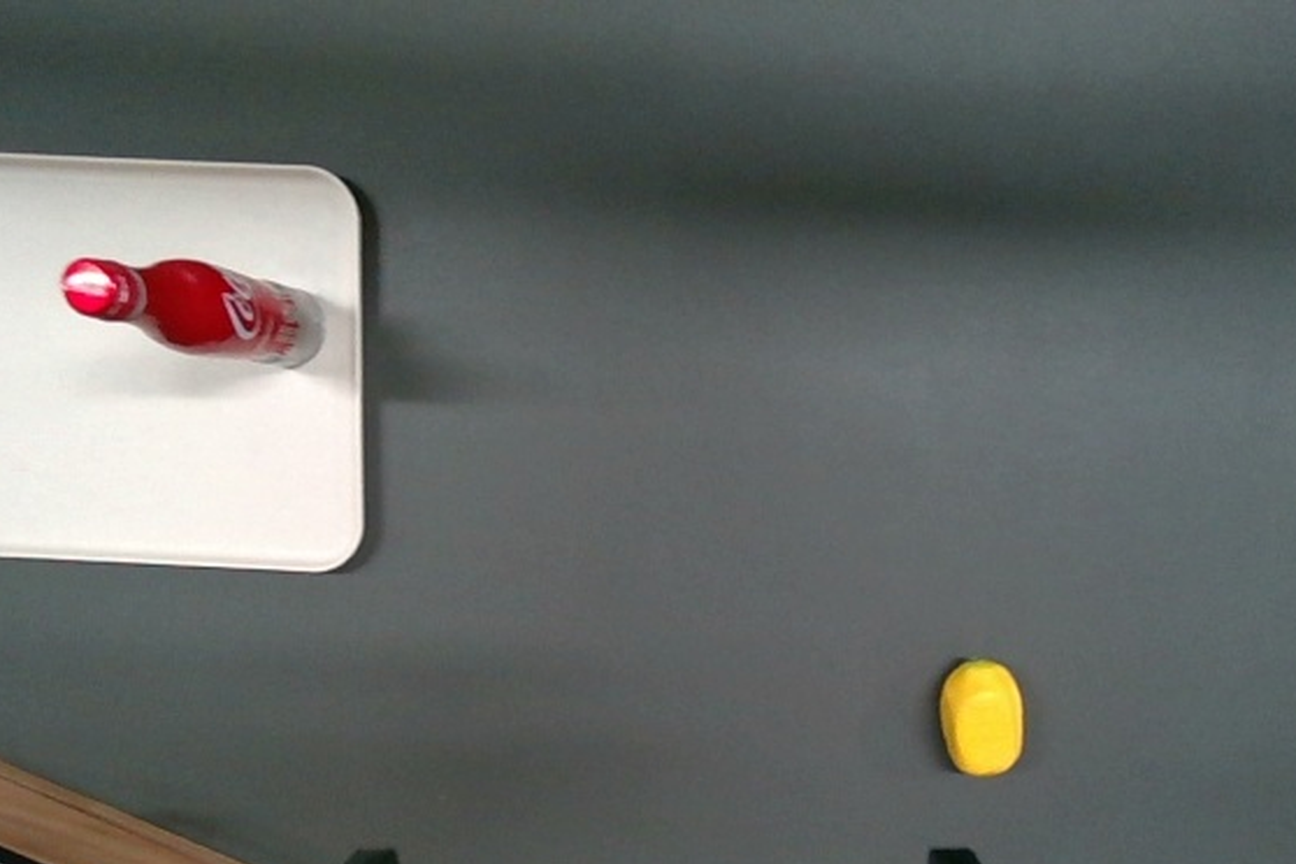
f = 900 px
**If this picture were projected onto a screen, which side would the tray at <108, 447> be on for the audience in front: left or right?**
left

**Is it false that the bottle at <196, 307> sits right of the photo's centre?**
yes

